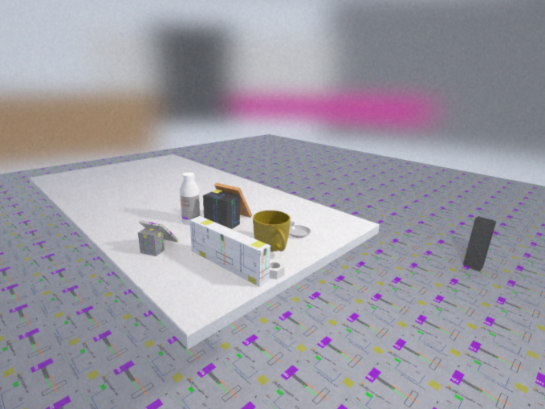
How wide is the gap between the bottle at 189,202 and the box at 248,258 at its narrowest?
13.3 centimetres
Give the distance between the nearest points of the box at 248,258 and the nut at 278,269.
0.5 centimetres
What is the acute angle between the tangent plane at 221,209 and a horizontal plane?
90°
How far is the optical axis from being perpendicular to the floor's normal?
21°
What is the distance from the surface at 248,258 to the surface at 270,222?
20.8 centimetres
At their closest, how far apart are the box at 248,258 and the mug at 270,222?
7.8 centimetres
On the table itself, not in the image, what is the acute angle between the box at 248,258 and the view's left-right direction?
39°
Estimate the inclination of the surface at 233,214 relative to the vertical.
0°
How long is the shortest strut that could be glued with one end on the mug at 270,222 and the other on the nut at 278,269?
3.7 centimetres
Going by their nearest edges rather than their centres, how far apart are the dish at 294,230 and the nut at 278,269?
14.9 centimetres
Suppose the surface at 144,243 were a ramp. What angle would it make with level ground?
90°
